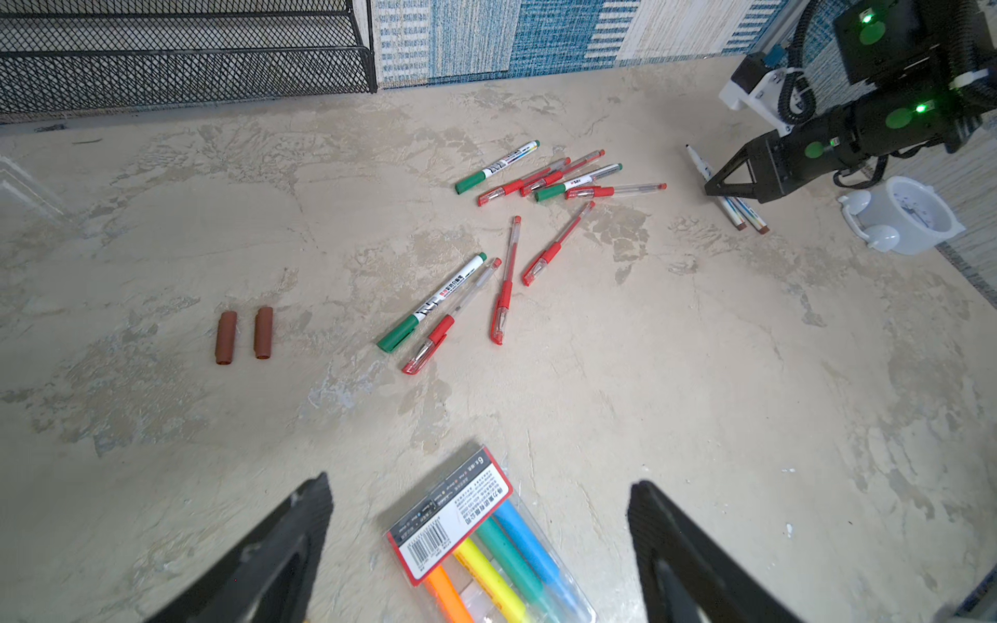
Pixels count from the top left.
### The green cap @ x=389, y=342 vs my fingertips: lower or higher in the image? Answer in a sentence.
In the image, the green cap @ x=389, y=342 appears higher than the fingertips.

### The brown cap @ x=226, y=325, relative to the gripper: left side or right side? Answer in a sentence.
The lateral correction needed for the brown cap @ x=226, y=325 is to the left.

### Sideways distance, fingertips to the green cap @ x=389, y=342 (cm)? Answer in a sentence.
The lateral shift required before the jaws line up with the green cap @ x=389, y=342 is 7.7 cm left.

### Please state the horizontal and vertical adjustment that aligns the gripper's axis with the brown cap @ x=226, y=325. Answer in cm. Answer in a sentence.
To line the gripper up with the brown cap @ x=226, y=325 in its own frame, it should move 21.2 cm left and 6.4 cm down.

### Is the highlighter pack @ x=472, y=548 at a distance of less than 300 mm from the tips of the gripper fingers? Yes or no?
Yes.

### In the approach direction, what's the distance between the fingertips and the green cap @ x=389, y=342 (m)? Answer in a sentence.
Looking down the gripper's axis, the fingertips are behind the green cap @ x=389, y=342 by 0.204 m.

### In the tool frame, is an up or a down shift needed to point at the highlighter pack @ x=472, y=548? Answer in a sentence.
To aim directly at the highlighter pack @ x=472, y=548, the end effector must shift, in its own frame, down.

